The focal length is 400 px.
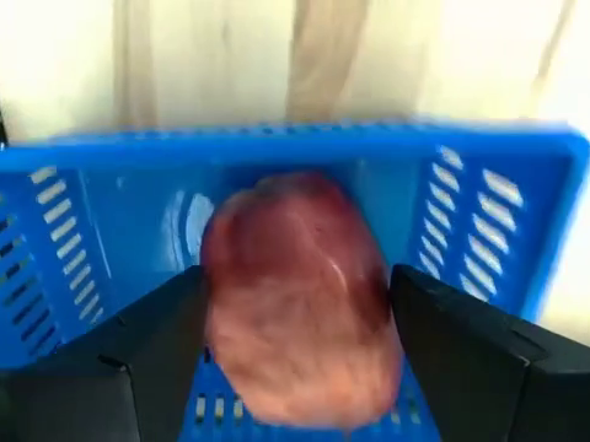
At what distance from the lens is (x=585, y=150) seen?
88 mm

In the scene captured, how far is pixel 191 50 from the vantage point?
12.9cm

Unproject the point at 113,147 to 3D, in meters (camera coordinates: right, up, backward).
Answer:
(-0.039, 0.016, -0.084)

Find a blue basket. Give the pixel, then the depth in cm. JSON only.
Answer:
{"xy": [64, 210], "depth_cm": 14.9}

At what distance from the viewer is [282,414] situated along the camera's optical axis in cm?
10.8

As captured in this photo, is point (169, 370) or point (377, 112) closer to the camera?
point (169, 370)

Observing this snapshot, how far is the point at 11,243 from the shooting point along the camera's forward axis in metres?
0.125

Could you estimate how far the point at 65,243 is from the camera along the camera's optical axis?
0.152m

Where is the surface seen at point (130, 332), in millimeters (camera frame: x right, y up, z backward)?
(-28, -19, -67)

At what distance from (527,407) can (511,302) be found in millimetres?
58

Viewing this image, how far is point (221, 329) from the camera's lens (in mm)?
107

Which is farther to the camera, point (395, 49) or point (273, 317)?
point (395, 49)

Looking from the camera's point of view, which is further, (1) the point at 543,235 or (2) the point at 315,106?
(2) the point at 315,106

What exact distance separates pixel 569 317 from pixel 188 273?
181 mm

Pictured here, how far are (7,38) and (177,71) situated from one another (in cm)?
5.5

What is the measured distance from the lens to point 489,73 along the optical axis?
0.136 meters

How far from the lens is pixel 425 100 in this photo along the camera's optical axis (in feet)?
0.459

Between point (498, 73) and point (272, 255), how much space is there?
0.099 metres
